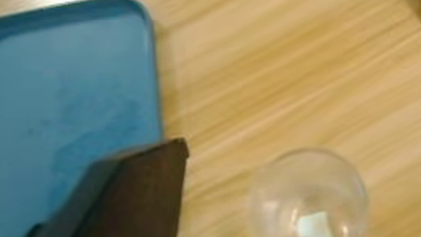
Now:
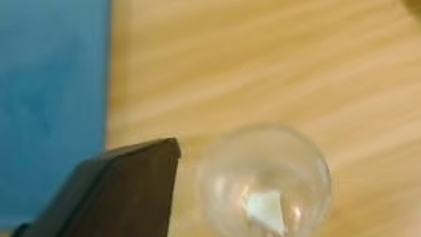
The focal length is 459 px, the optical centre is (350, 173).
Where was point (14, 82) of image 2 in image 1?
[84, 146]
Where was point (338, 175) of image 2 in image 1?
[378, 188]
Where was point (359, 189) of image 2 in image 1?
[400, 199]
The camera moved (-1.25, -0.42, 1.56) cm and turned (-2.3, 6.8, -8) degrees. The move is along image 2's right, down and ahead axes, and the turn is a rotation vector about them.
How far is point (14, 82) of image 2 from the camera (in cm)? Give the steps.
Match in image 1: (84, 146)
Lens distortion: small
Without the rotation = (84, 146) rotated by (2.3, -6.8, 8) degrees = (12, 81)
Disparity in x = 12 - 14 = -2 px, too small to triangulate
Depth ~ 32.7 cm
